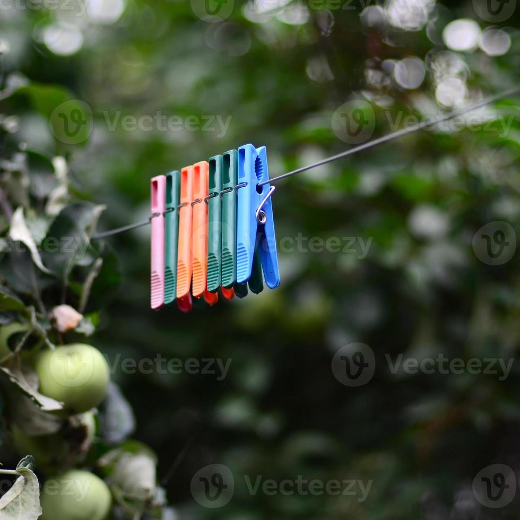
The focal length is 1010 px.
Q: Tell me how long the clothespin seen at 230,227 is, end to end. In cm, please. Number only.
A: 7.5
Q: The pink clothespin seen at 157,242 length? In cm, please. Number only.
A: 7.5
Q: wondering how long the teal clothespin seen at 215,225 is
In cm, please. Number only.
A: 7.0
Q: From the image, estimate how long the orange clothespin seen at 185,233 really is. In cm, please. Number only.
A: 7.0
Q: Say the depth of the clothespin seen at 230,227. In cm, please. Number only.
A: 51.2
